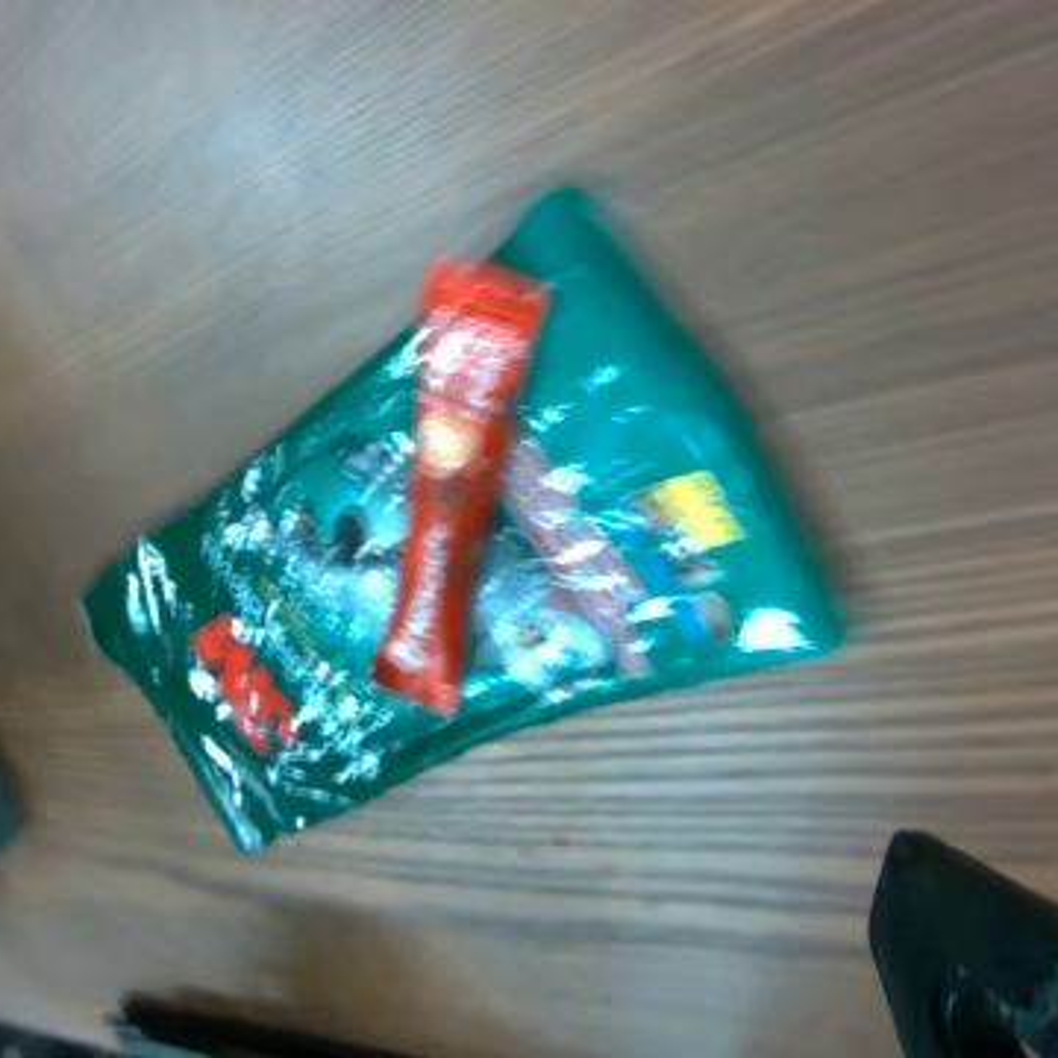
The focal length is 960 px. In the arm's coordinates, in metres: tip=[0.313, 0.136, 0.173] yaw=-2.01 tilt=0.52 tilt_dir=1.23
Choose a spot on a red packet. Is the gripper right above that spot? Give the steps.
Red packet: at (486, 304)
Where the gripper would land: (787, 370)
Offset right in the picture ≈ -0.073 m
Offset up in the picture ≈ 0.012 m
Picture right, in the arm's axes = (cos(yaw), sin(yaw)) = (cos(-2.01), sin(-2.01)) = (-0.425, -0.905)
Picture up, in the arm's axes = (-sin(yaw), cos(yaw)) = (0.905, -0.425)
Move = offset right × picture right + offset up × picture up = -0.073 × (-0.425, -0.905) + 0.012 × (0.905, -0.425) = (0.042, 0.061) m
Goal = tip + move = (0.313, 0.136) + (0.042, 0.061) = (0.355, 0.197) m
Distance to move = √(0.042² + 0.061²) = 0.074 m
Lined up (within 0.02 m)? 0.074 ≥ 0.02, so no
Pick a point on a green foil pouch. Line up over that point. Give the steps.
Green foil pouch: at (653, 589)
Where the gripper would land: (787, 370)
Offset right in the picture ≈ -0.023 m
Offset up in the picture ≈ -0.066 m
Picture right, in the arm's axes = (cos(yaw), sin(yaw)) = (cos(-2.01), sin(-2.01)) = (-0.425, -0.905)
Picture up, in the arm's axes = (-sin(yaw), cos(yaw)) = (0.905, -0.425)
Move = offset right × picture right + offset up × picture up = -0.023 × (-0.425, -0.905) + (-0.066) × (0.905, -0.425) = (-0.050, 0.049) m
Goal = tip + move = (0.313, 0.136) + (-0.050, 0.049) = (0.263, 0.185) m
Distance to move = √((-0.050)² + 0.049²) = 0.070 m
Lined up before moving (within 0.02 m)? 0.070 ≥ 0.02, so no
